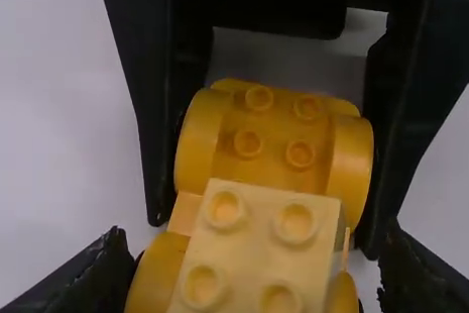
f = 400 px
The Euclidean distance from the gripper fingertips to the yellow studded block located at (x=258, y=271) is 0.7 in.
